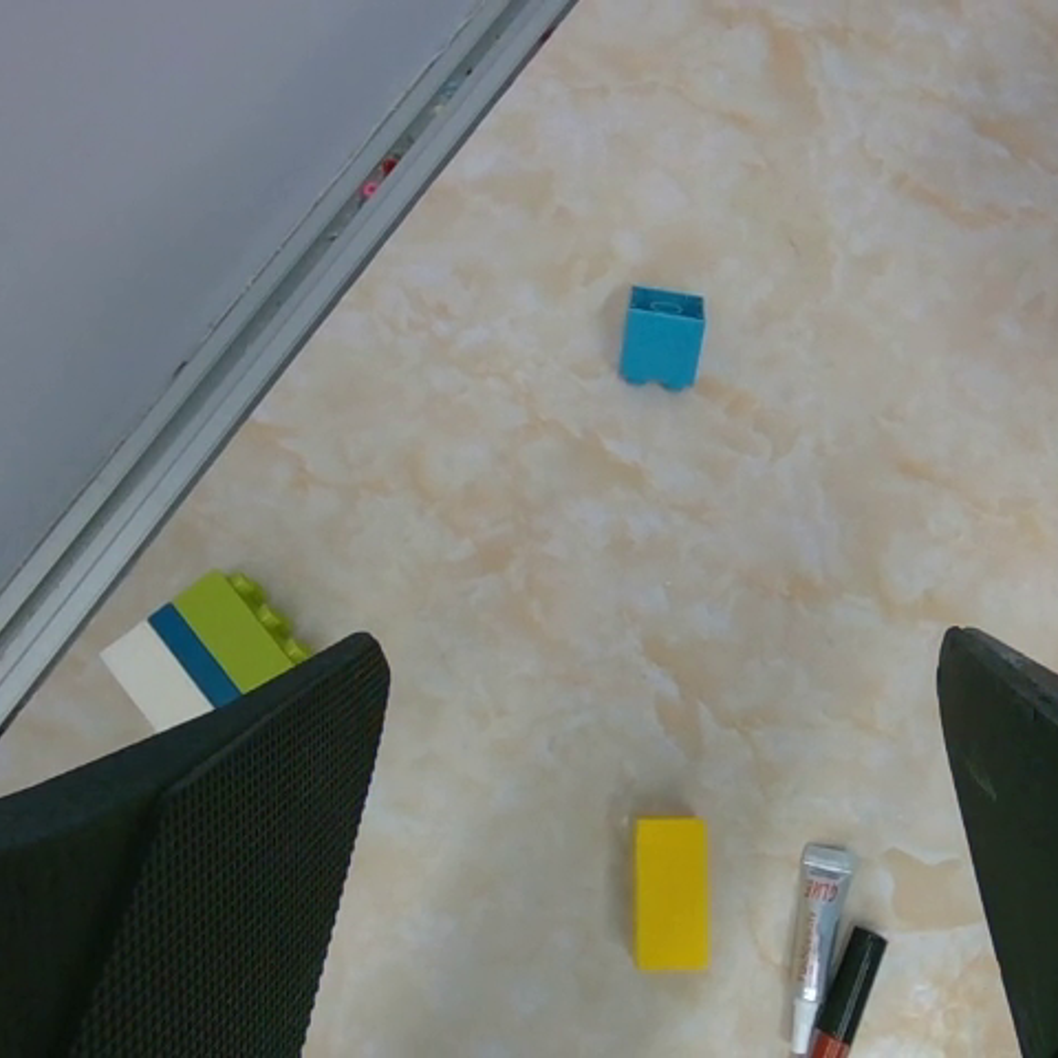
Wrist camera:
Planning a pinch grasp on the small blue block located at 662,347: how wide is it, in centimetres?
Looks like 3.0 centimetres.
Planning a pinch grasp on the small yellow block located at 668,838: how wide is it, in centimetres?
Looks like 2.4 centimetres.
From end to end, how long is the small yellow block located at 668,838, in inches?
Roughly 2.0 inches.
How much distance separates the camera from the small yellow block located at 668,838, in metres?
It's 0.334 metres away.
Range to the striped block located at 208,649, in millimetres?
The depth is 327 millimetres.
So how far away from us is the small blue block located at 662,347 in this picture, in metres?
About 0.383 metres.
